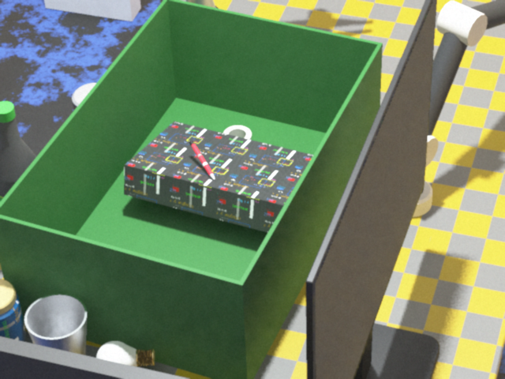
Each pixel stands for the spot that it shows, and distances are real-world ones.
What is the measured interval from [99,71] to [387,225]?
1.942 m

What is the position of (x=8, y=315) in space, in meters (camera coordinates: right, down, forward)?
(-0.363, 0.187, 2.023)

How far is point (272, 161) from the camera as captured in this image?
2.281m

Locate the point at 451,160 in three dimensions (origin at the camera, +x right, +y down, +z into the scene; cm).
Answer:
(34.8, -5.0, 237.7)

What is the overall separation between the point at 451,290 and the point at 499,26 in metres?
0.732

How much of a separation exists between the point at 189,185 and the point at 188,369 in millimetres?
323

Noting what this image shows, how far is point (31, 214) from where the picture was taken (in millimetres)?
2093

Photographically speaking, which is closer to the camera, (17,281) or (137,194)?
(17,281)

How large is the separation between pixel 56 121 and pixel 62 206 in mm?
1354

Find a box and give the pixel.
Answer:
(234, 168)

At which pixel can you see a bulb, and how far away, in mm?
(125, 354), 2005 mm

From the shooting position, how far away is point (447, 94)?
2.175 meters

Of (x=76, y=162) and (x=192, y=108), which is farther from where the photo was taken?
(x=192, y=108)

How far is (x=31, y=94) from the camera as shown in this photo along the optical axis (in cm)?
360.1

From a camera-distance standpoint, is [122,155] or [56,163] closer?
[56,163]

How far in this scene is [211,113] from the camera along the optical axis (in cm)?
249.2

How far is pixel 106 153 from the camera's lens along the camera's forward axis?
7.538ft

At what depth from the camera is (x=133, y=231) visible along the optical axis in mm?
2264

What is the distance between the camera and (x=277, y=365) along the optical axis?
2.041 metres
